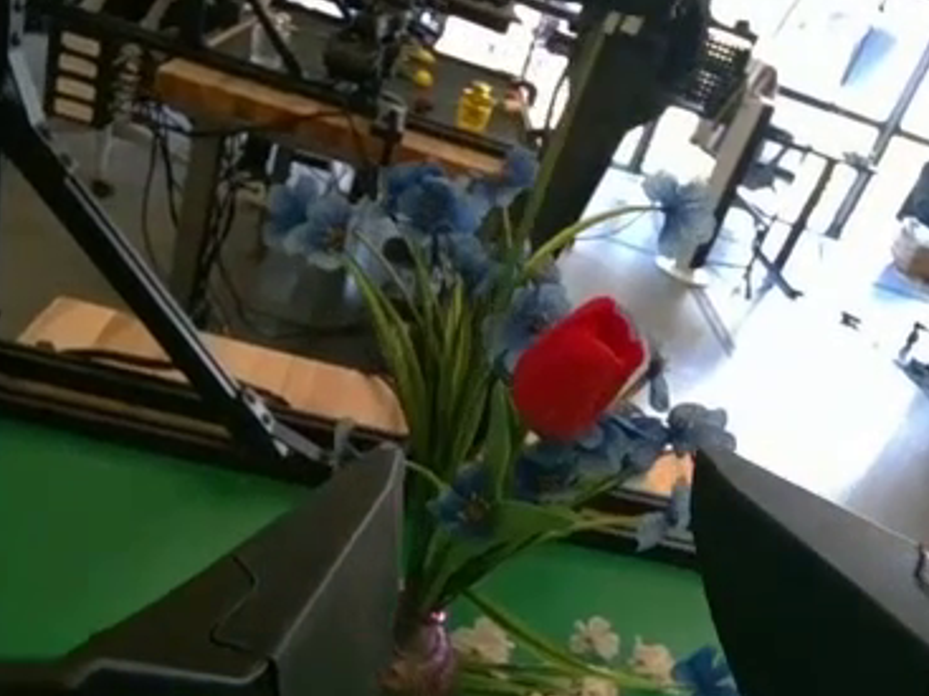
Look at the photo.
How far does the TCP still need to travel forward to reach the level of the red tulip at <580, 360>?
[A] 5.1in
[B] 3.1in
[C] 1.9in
[A] 5.1in

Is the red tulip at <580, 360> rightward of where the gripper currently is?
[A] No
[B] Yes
[B] Yes

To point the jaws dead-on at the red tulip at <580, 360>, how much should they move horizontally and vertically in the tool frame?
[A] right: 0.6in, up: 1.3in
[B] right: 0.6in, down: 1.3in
[B] right: 0.6in, down: 1.3in

